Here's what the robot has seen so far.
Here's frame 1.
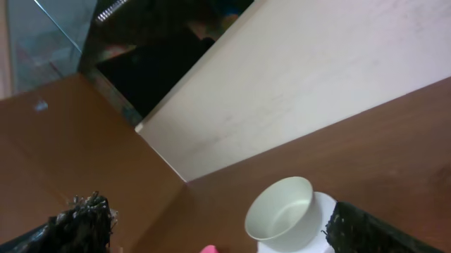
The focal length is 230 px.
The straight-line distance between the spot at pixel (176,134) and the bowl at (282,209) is 69.1 cm.
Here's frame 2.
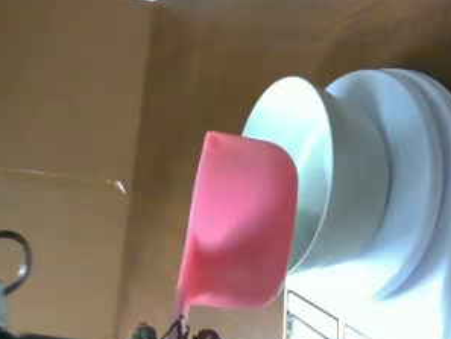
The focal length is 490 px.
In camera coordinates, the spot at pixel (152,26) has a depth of 107.6 cm.
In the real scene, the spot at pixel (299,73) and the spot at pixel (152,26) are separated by 69.4 cm, point to point.
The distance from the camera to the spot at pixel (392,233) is 26.9 cm.
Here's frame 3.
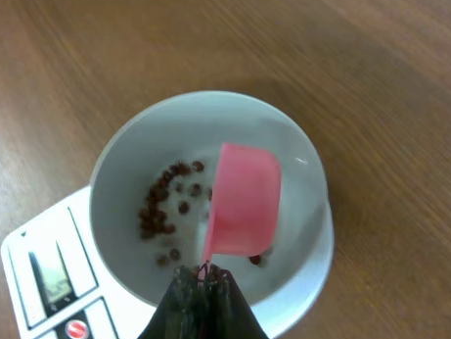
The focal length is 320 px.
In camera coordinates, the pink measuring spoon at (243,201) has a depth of 11.2 cm.
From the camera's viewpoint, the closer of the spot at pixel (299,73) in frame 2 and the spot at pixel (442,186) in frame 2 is the spot at pixel (442,186) in frame 2.
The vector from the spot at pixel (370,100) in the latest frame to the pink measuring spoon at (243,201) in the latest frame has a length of 21.6 cm.
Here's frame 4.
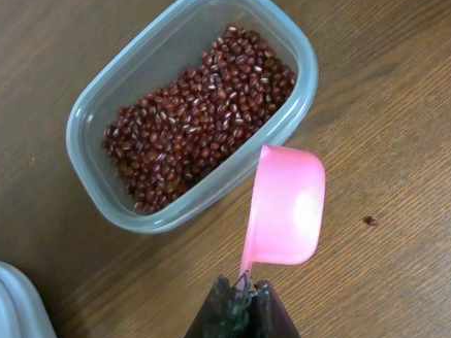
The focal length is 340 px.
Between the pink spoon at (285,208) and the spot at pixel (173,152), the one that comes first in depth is the pink spoon at (285,208).
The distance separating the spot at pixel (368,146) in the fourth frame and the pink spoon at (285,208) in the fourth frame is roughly 14.3 cm.
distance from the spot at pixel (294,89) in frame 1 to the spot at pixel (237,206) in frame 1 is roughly 35.6 cm
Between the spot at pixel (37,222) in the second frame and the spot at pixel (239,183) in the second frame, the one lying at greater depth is the spot at pixel (37,222) in the second frame.
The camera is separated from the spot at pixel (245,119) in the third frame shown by 18.6 cm.
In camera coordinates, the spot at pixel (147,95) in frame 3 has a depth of 29.9 cm.
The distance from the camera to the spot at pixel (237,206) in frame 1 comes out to 61.7 cm.
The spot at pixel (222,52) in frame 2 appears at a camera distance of 65.7 cm.
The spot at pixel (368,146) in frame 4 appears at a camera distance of 22.9 cm.
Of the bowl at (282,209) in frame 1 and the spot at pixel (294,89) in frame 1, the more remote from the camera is the spot at pixel (294,89) in frame 1.
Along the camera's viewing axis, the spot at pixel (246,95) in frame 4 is 22.9 cm out.
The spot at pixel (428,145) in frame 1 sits 35.4 cm from the camera.
